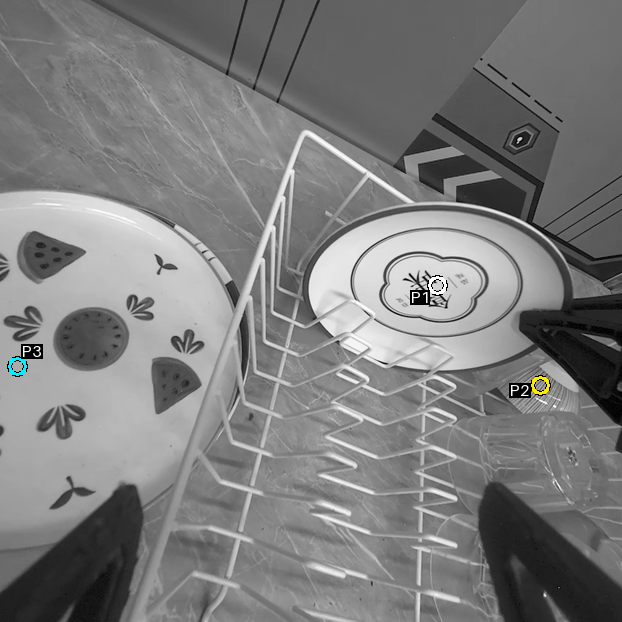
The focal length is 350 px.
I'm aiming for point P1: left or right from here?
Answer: right
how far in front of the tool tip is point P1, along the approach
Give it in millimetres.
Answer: 170
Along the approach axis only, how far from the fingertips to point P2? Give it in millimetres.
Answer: 216
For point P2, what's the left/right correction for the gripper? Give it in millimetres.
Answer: right: 233
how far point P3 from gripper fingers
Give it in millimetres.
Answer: 193
